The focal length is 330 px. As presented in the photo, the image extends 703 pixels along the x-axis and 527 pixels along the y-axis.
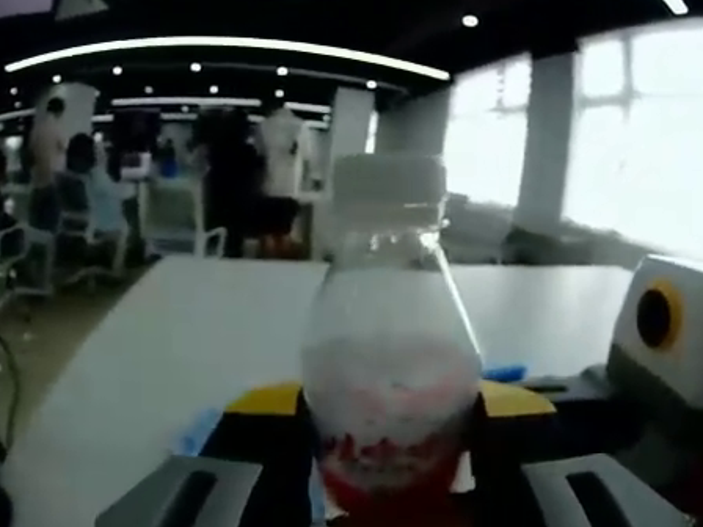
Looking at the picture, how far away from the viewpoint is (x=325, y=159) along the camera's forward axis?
18.520 feet

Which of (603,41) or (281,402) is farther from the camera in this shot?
(603,41)

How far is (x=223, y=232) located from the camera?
2.381 metres

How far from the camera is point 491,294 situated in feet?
3.316

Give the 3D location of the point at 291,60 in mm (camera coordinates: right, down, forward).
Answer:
(-1000, -3066, 4359)

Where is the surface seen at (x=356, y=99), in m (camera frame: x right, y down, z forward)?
(0.048, -2.900, 5.418)

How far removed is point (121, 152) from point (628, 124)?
4523mm

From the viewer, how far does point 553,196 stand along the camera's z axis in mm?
2563

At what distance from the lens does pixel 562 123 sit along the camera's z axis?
2.375 m

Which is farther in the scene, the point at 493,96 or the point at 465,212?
the point at 493,96

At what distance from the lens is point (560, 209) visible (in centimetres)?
248.0

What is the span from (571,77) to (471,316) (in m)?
2.796

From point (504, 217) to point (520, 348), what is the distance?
81.03 inches

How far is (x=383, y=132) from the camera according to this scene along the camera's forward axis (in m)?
6.187

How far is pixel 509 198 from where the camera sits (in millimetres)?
3217

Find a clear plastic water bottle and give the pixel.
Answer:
(389, 347)

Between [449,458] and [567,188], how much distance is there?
3036 mm

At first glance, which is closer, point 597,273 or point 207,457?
point 207,457
